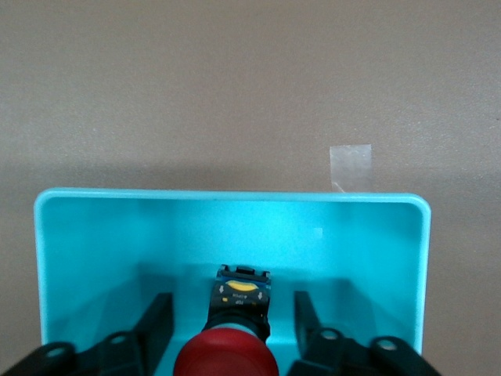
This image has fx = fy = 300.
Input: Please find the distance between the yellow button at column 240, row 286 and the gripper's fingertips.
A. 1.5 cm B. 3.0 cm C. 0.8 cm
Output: B
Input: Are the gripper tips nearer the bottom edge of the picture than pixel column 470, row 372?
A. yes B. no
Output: B
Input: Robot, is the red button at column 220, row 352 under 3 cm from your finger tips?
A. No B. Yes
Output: A
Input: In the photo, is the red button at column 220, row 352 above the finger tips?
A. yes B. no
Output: B
